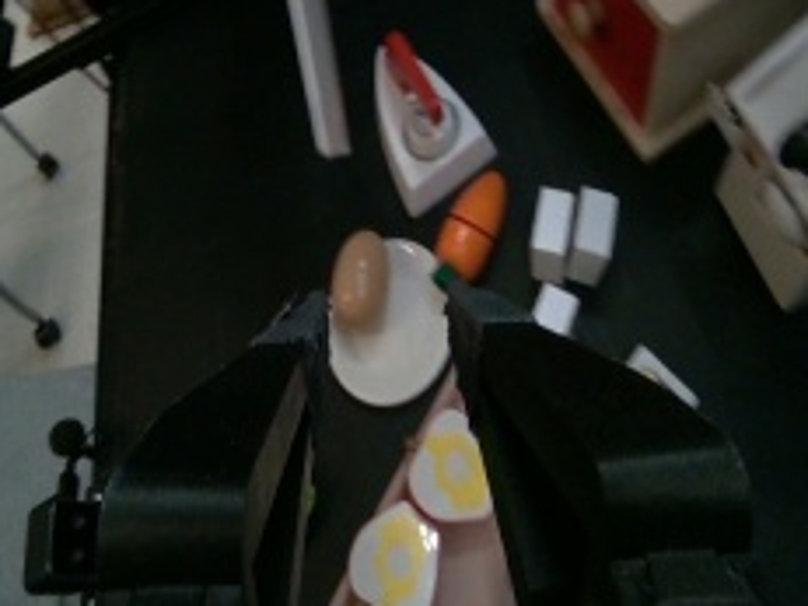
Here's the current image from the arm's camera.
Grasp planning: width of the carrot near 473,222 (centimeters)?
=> 3.3 cm
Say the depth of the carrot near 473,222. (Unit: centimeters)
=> 39.3 cm
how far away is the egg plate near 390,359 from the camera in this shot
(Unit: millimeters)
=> 407 mm
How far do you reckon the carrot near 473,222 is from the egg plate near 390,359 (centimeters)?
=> 9.7 cm
